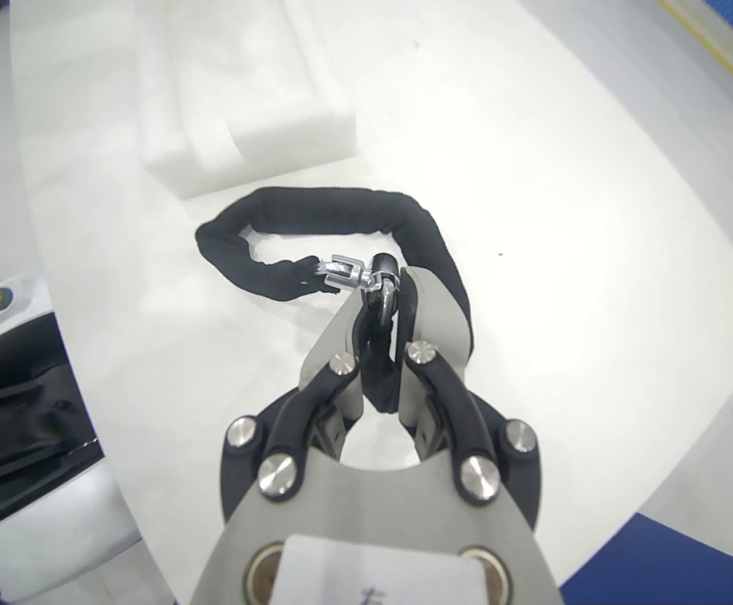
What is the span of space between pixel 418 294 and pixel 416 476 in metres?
0.06

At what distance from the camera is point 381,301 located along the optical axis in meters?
0.12

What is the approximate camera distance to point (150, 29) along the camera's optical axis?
224mm

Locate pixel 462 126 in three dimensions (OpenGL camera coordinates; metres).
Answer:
(0.089, 0.161, -0.269)

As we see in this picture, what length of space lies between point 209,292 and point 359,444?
6.37 inches

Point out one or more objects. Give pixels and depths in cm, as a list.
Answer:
- lock (385, 266): 12.7 cm

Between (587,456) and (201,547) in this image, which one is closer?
(201,547)

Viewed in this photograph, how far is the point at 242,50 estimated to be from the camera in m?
0.26

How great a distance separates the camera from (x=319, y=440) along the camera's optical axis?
0.07m

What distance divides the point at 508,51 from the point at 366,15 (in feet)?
0.56

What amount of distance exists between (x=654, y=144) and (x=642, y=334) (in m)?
0.22

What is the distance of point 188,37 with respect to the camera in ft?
0.86

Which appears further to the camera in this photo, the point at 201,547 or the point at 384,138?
the point at 384,138

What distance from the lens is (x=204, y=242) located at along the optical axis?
19.6 cm

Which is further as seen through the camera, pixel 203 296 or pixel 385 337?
pixel 203 296

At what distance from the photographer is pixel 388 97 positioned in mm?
271

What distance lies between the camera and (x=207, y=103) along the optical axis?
0.24 metres

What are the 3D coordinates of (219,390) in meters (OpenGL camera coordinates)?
(-0.112, -0.075, -0.191)
